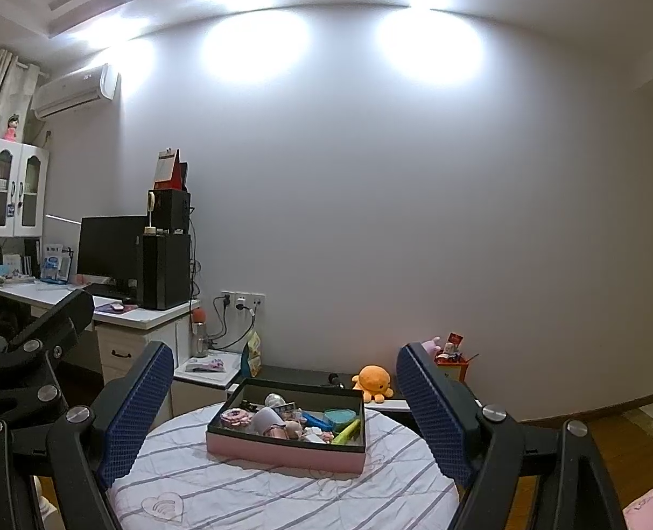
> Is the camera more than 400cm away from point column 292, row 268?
no
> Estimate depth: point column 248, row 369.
154cm
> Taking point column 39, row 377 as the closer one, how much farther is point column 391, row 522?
29cm
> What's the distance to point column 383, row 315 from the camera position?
168cm
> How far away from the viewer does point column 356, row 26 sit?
160cm
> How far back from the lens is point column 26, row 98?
158cm
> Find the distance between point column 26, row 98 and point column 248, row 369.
274cm
